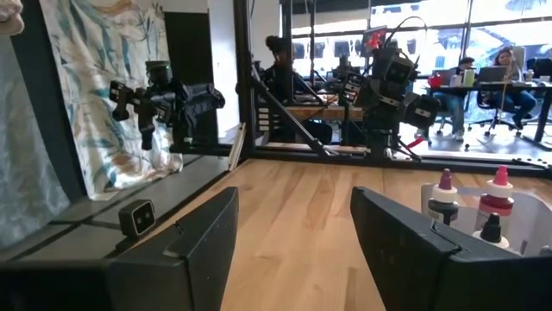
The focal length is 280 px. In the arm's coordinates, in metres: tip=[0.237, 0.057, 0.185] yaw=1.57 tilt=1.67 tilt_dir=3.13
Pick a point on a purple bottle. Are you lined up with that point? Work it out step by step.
Purple bottle: pixel (443, 206)
Spot straight below the gripper: below the image
Offset right in the image ≈ 0.193 m
Offset up in the image ≈ 0.219 m
Image right, in the arm's axes = (cos(yaw), sin(yaw)) = (cos(1.57), sin(1.57)) = (0.001, 1.000)
Image up, in the arm's axes = (-sin(yaw), cos(yaw)) = (-1.000, 0.001)
Move = offset right * image right + offset up * image up = 0.193 * (0.001, 1.000) + 0.219 * (-1.000, 0.001) = (-0.219, 0.193) m
New position = tip + move = (0.237, 0.057) + (-0.219, 0.193) = (0.018, 0.250) m
Length of the move = sqrt((-0.219)^2 + 0.193^2) = 0.292 m
Lined up (within 0.02 m)? 0.292 >= 0.02, so no
